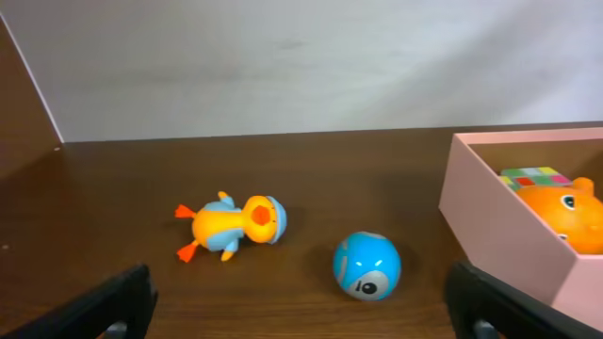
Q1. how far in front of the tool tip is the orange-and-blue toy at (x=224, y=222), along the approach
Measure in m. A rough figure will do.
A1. 0.19

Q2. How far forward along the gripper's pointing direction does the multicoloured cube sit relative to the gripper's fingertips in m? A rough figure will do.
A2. 0.22

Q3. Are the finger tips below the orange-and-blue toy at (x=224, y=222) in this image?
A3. yes

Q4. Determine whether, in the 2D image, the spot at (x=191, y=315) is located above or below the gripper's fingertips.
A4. below

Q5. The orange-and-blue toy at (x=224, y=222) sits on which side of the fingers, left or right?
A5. left

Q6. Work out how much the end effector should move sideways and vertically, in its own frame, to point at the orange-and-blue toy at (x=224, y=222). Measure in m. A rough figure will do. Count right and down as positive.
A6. (-0.08, 0.12)

